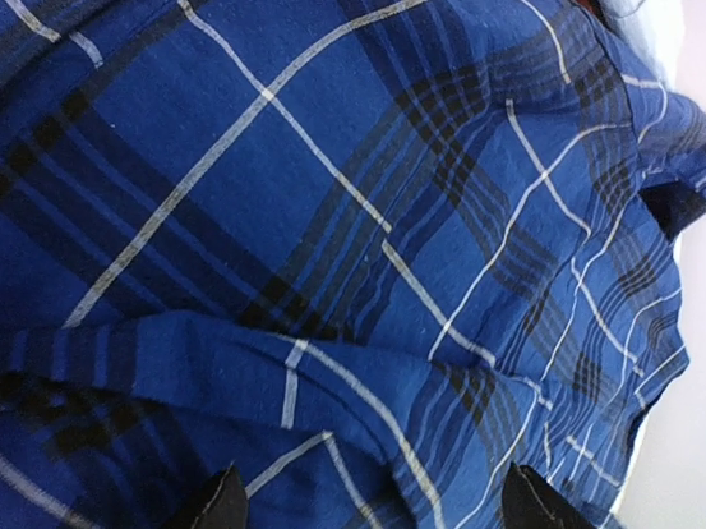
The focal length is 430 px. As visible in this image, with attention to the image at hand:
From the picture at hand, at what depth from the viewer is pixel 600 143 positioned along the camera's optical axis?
0.753ft

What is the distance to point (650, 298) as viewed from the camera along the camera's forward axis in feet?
1.122

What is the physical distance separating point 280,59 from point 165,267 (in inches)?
2.94

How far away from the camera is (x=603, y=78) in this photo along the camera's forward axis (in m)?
0.178

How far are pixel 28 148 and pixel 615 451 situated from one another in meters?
0.566

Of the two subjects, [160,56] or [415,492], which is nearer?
[160,56]

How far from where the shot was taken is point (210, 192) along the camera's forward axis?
0.117 meters

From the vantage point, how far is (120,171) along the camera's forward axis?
102 mm

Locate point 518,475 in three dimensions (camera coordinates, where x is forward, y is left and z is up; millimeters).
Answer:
(83, -37, -47)

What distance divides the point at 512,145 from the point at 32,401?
0.745 ft

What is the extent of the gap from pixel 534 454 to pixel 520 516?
17.5 cm

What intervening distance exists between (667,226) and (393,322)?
0.326m

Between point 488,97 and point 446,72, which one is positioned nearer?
point 446,72

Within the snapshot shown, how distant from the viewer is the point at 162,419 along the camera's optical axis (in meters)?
0.104

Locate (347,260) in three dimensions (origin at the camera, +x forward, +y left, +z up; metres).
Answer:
(0.147, 0.002, 0.002)

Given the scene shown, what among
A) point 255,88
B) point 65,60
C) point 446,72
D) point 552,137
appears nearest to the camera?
point 65,60

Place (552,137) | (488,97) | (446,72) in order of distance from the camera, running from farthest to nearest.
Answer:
(552,137) > (488,97) > (446,72)

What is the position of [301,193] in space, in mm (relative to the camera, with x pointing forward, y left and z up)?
(135, 16, 22)

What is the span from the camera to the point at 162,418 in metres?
0.104

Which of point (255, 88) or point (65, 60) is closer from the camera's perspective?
point (65, 60)

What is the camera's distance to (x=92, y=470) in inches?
3.22

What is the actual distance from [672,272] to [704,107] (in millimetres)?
357

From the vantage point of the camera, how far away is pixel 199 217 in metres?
0.116
